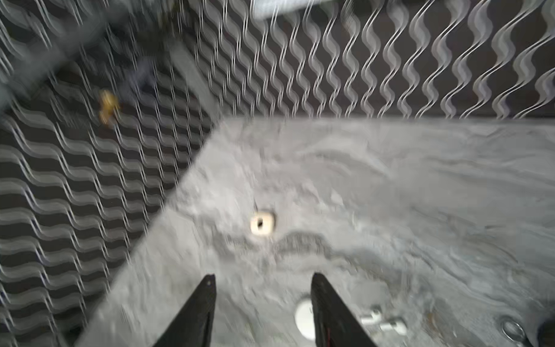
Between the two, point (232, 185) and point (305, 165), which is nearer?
point (305, 165)

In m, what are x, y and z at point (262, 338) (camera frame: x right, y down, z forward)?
(-0.026, 0.262, 0.349)

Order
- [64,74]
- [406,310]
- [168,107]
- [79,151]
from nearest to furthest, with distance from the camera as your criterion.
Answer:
[406,310] < [64,74] < [79,151] < [168,107]

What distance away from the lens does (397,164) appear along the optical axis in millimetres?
450

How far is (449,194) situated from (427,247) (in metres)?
0.106

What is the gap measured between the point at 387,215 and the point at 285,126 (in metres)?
0.355

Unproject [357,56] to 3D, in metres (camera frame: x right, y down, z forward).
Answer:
(0.179, -0.249, 0.472)

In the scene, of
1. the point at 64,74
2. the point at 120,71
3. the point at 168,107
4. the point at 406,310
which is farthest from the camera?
the point at 168,107

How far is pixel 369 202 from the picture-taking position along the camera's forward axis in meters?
0.423

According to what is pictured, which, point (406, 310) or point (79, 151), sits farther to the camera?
point (79, 151)

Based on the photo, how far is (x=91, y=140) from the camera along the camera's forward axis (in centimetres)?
45.5

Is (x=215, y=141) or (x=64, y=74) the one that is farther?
(x=215, y=141)

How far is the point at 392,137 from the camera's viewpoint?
19.29 inches

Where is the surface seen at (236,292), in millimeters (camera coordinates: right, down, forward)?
(-83, 220, 400)

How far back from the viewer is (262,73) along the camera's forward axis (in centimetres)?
59.3

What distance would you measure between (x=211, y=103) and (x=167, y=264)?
1.748 feet

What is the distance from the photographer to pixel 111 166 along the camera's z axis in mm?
501

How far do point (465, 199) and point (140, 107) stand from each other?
76.3 centimetres

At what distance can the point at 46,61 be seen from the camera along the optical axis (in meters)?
0.356

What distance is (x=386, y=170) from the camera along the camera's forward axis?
1.476 feet

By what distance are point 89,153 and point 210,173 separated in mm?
293

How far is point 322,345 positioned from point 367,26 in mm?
509

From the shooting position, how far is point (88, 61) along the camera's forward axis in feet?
1.393
